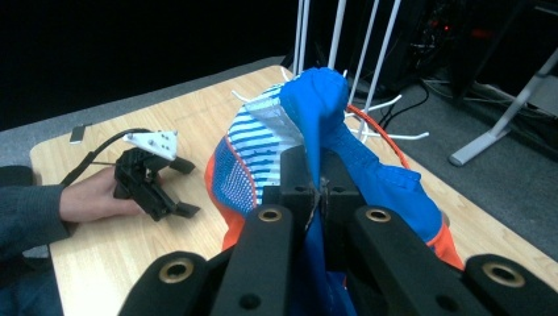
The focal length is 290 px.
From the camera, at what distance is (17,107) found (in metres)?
1.293

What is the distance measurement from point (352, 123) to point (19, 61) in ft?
4.581

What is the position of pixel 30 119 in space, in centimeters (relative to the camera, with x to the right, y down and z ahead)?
(-118.4, -18.4, 135.8)

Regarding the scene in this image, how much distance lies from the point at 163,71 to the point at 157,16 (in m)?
0.302

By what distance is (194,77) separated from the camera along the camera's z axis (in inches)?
67.80

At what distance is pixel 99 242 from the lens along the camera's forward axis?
1.368ft

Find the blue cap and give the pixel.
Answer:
[323,119]

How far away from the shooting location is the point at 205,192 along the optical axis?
1.611 ft

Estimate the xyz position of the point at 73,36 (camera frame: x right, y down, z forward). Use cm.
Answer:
(-89.6, -52.9, 123.7)

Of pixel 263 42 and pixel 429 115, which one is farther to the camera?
pixel 263 42

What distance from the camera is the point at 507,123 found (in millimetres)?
1514

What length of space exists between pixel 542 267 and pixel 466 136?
141.6cm

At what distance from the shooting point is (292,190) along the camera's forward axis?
8.2 cm

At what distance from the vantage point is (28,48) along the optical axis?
1.173 m

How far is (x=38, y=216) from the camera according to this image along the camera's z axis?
37.8cm

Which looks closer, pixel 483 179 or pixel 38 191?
pixel 38 191

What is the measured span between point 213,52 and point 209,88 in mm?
1133
